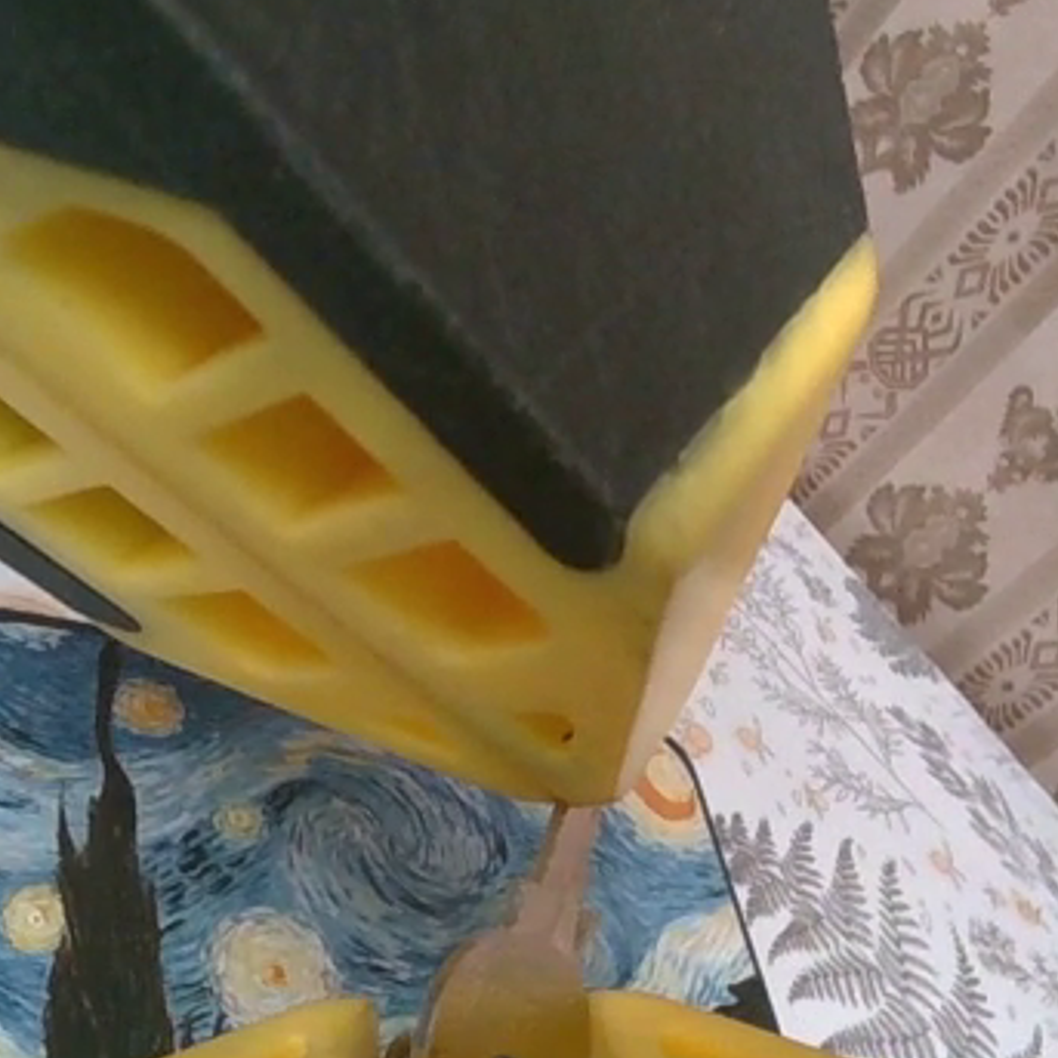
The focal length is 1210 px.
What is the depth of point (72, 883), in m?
0.20
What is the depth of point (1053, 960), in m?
0.44
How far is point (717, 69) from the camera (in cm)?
6.3
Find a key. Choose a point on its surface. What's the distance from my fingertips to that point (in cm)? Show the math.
Where the fingertips would meet: at (484, 1050), depth ≈ 9.3 cm
Key: at (510, 1000), depth ≈ 9.4 cm
Forward = object depth − fingertip depth = 9.4 − 9.3 = 0.1 cm
Right of the fingertips ≈ 0.2 cm
Down from the fingertips ≈ -0.4 cm
Total distance = √(forward² + right² + down²) = √(0.1² + 0.2² + (-0.4)²) = 0.5 cm
